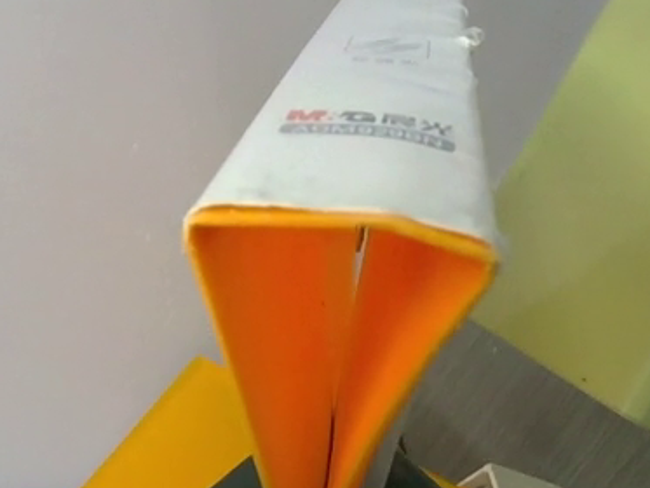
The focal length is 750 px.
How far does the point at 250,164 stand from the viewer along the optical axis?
7.6cm

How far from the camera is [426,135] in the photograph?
0.268 ft

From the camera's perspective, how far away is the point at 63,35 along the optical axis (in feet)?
1.745

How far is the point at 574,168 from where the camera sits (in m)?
0.420

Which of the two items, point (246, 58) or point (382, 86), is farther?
point (246, 58)

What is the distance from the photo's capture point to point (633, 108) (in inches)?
16.02

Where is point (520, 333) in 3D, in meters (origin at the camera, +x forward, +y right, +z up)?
(0.404, 0.106, -0.049)

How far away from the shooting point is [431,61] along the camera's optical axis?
10.3 cm

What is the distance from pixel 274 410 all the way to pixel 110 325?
22.82 inches

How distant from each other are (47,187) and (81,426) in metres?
0.220

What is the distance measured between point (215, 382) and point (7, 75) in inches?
10.71

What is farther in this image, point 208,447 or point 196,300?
point 196,300

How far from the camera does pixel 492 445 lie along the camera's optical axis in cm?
62.6

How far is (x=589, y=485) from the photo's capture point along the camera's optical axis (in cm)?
54.2

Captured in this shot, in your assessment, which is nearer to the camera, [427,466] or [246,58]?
[246,58]

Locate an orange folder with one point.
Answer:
[300,340]

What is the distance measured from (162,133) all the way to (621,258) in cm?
35.1

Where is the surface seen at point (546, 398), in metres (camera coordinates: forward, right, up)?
(0.604, 0.181, -0.126)
